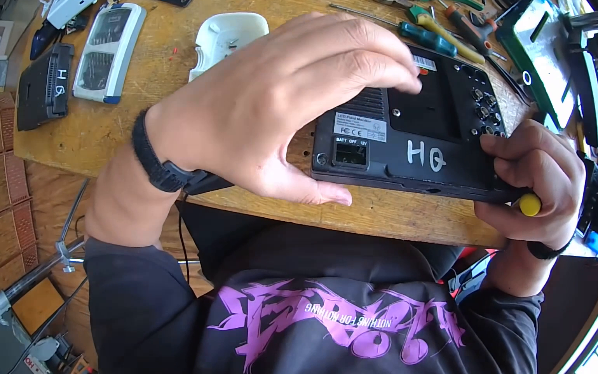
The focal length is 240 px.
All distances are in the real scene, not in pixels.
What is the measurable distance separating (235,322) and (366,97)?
0.877 ft

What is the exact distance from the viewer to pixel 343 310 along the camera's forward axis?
0.262m

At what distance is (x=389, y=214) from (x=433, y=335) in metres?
0.168

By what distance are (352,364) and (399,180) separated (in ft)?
0.618

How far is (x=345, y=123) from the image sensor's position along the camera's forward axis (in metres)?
0.158

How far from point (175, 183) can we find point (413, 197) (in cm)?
24.5

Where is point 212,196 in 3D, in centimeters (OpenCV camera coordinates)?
(-10.1, 1.1, 26.9)

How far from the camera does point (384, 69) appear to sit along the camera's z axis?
11.3 cm

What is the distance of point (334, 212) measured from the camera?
263mm

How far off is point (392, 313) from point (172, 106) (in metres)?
0.330

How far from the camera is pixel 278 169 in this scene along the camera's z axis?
164mm

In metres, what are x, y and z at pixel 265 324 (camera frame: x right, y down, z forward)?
(-0.039, 0.158, 0.243)

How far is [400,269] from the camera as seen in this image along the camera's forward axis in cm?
34.3

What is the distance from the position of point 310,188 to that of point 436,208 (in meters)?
0.180

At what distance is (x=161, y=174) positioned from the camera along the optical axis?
166 mm

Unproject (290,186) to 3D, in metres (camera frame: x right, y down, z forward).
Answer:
(-0.006, 0.000, 0.169)

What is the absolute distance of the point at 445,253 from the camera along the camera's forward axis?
422mm

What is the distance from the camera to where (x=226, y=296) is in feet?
0.886
